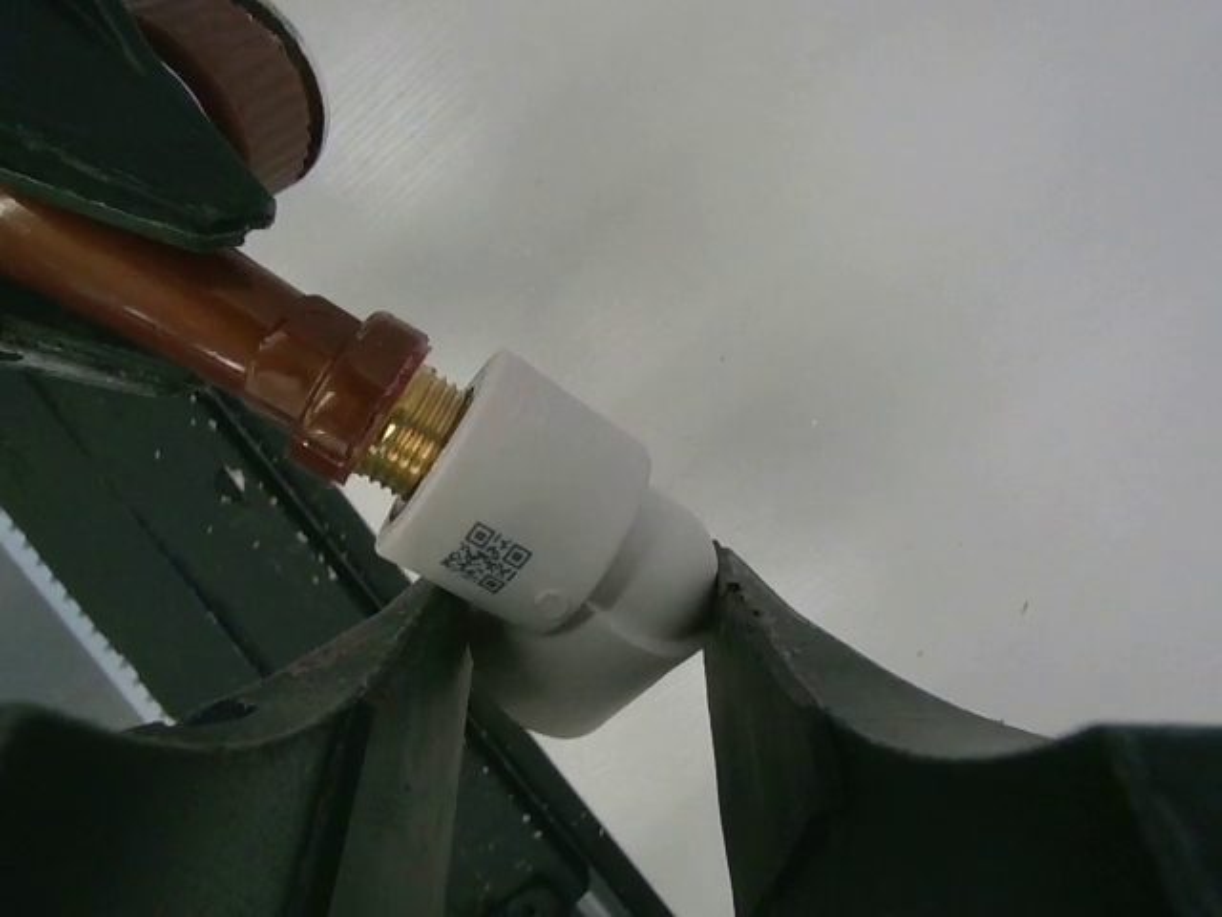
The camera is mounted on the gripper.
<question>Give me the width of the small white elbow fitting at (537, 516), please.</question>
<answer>Just about 3.3cm.</answer>
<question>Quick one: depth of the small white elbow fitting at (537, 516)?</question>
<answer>Looks like 10.5cm.</answer>
